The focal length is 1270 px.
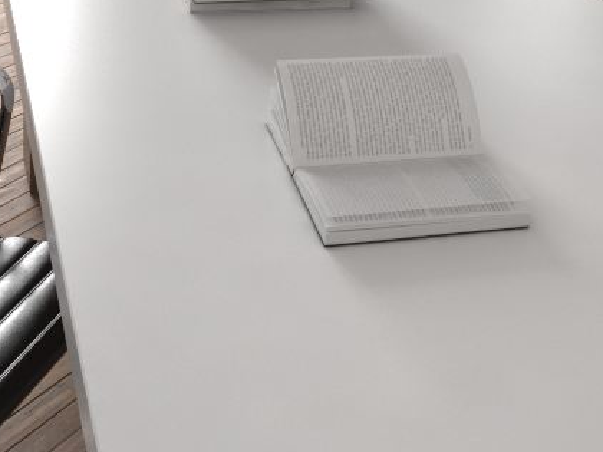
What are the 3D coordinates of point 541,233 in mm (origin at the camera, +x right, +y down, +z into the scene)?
(254, 9, 1342)

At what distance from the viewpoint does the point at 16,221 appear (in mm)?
2739

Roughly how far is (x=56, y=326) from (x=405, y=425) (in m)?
0.56

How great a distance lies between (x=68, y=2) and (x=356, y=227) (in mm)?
722

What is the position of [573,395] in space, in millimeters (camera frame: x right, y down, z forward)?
(236, 146, 1114)

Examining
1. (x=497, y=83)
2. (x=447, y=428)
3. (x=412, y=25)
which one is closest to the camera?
(x=447, y=428)

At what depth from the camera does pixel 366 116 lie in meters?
1.43

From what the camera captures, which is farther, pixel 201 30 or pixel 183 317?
pixel 201 30

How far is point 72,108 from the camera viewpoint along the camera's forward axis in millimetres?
1532

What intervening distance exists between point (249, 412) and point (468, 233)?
1.19 ft

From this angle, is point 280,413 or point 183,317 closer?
point 280,413

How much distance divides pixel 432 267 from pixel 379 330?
0.40 feet

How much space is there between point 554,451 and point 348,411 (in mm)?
172

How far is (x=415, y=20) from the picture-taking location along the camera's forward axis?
1.84m

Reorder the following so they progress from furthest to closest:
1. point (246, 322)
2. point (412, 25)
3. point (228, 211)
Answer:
point (412, 25) → point (228, 211) → point (246, 322)

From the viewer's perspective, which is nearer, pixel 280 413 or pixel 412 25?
pixel 280 413

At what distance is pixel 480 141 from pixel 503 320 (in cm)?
31

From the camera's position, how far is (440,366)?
1141mm

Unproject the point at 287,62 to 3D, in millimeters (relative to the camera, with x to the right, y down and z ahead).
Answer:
(-16, -186, 1450)

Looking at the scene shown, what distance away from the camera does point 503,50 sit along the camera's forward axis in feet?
5.78

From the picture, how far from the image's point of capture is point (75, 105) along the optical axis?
1539 millimetres

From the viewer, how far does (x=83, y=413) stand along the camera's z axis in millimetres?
1124

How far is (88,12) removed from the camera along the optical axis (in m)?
1.79
